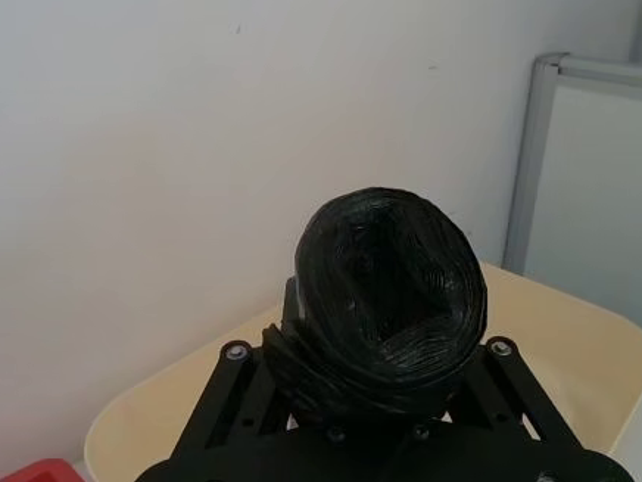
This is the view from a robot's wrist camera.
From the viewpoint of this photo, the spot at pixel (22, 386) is 40.6cm away.
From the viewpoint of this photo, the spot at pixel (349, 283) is 12.9cm away.
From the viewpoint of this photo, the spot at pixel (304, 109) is 52.1cm away.
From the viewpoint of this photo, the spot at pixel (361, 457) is 11.4cm away.
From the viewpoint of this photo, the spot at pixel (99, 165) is 40.2cm away.
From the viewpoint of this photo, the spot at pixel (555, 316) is 56.1cm away.
